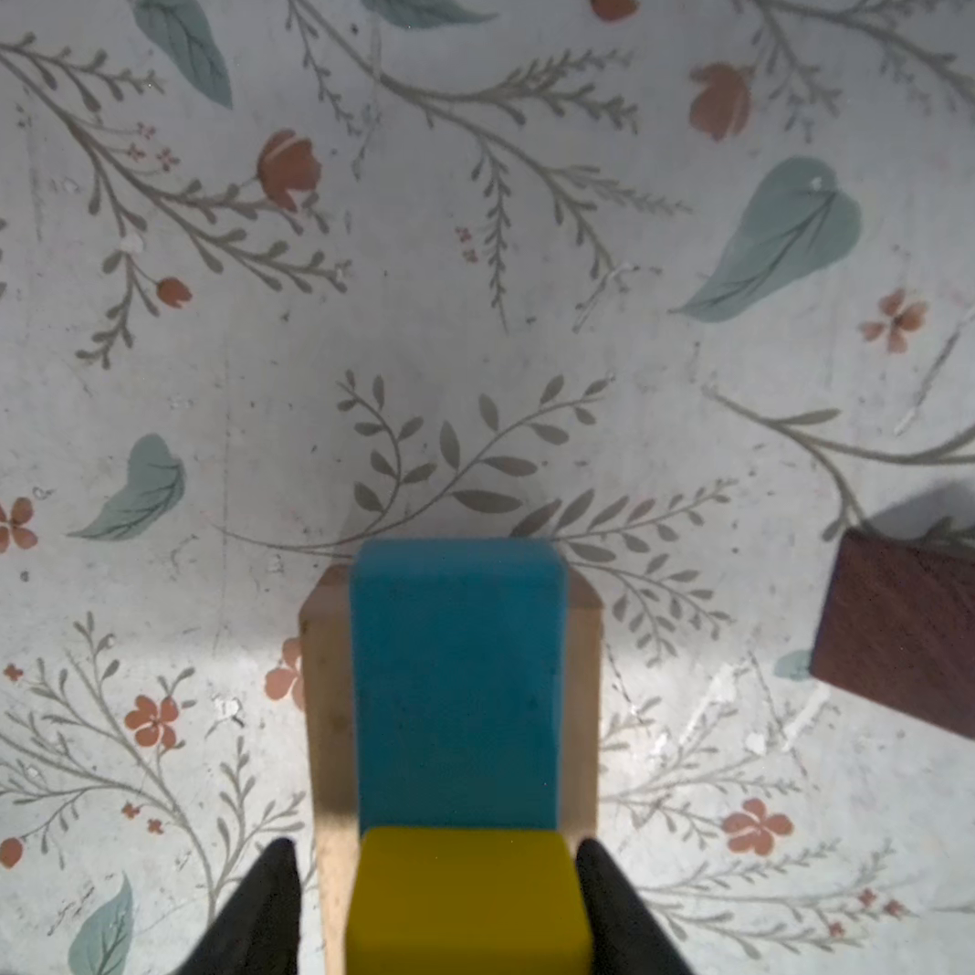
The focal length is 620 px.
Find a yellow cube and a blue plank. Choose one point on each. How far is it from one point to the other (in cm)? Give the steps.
Yellow cube: pixel (470, 921), depth ≈ 7.4 cm
Blue plank: pixel (458, 606), depth ≈ 8.3 cm
Offset in the image plane ≈ 3.5 cm
Depth offset = 8.3 − 7.4 = 0.9 cm
Total distance = √(offset in the image plane² + depth offset²) = √(3.5² + 0.9²) = 3.6 cm
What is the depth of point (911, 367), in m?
0.116
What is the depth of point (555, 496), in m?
0.123
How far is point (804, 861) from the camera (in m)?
0.138
